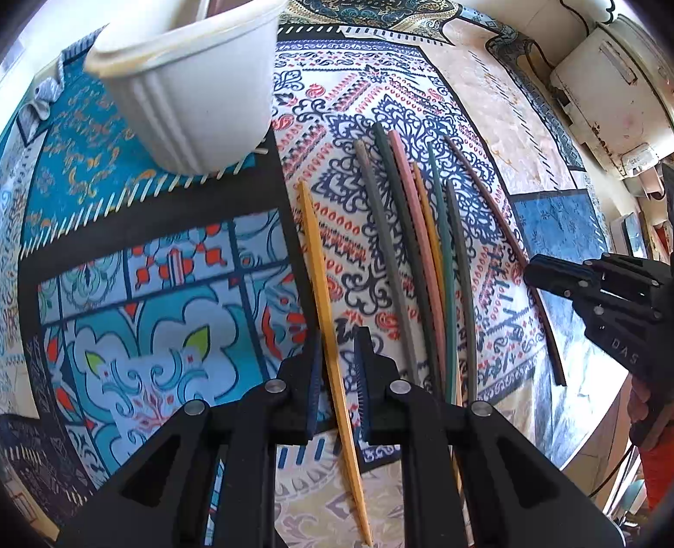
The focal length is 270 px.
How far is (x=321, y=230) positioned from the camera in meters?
0.141

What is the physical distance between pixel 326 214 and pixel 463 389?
0.439 ft

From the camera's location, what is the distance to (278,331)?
0.127 metres

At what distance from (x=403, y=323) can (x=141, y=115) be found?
164 millimetres

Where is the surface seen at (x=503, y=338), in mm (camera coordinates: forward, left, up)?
(153, -114, -45)

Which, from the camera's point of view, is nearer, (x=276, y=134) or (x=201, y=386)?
(x=201, y=386)

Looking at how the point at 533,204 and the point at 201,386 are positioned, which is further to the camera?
the point at 533,204

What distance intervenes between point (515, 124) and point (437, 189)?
183 mm

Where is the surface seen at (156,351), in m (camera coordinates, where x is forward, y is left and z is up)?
(0.112, 0.094, -0.041)

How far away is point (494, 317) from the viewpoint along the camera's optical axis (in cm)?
15.4

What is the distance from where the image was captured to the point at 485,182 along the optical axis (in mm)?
175

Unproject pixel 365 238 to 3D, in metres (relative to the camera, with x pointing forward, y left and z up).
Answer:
(0.146, -0.016, 0.020)

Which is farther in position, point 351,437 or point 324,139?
point 324,139

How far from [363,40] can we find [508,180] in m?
0.194

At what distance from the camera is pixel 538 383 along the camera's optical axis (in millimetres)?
154

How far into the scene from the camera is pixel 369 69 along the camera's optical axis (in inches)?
6.97

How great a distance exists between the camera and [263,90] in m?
0.105

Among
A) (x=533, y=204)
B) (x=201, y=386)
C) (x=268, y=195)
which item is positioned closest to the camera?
(x=201, y=386)

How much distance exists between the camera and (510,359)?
0.152 metres

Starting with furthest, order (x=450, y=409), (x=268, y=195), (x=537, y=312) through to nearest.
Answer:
1. (x=537, y=312)
2. (x=268, y=195)
3. (x=450, y=409)

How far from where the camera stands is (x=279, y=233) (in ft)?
0.447

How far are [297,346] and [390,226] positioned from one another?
0.084m
